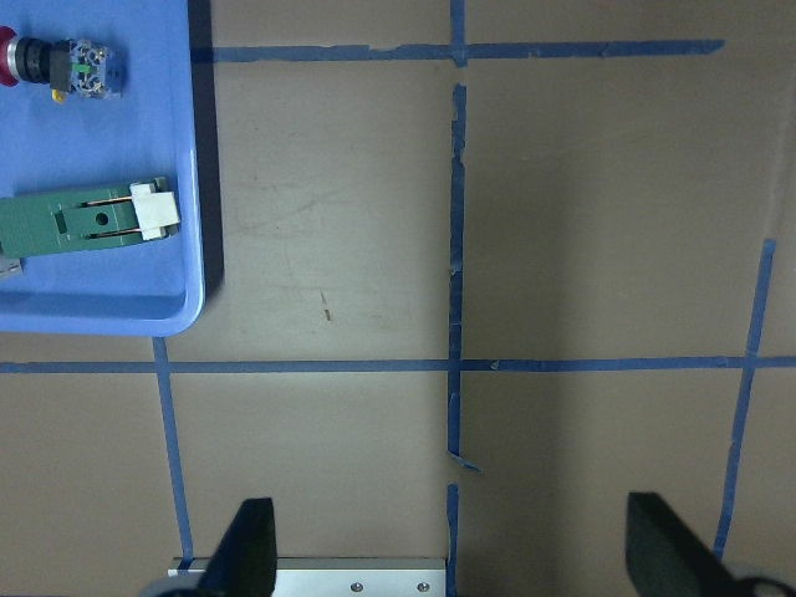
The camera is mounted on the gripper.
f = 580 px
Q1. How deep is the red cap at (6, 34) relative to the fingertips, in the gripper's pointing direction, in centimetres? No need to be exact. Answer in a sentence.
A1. The approach-axis offset between the TCP and the red cap at (6, 34) is 25 centimetres.

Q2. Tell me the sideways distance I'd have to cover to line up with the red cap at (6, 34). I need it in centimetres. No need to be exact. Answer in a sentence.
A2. To be in line with the red cap at (6, 34), the fingertips should slide 28 centimetres to the left.

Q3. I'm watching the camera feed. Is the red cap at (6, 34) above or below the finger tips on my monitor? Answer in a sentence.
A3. In the image, the red cap at (6, 34) is above the finger tips.

